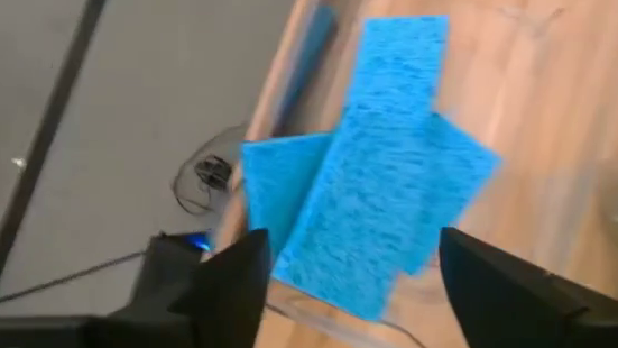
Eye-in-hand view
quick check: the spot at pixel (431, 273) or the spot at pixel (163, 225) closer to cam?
the spot at pixel (431, 273)
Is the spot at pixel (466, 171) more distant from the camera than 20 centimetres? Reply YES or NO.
YES
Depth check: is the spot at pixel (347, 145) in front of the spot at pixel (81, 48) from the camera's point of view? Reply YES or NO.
YES
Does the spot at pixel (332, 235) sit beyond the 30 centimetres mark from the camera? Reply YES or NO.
NO
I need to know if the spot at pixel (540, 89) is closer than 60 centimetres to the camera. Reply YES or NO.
YES
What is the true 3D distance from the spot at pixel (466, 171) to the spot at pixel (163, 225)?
112.4 centimetres
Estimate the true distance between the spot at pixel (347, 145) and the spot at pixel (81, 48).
145.7 centimetres
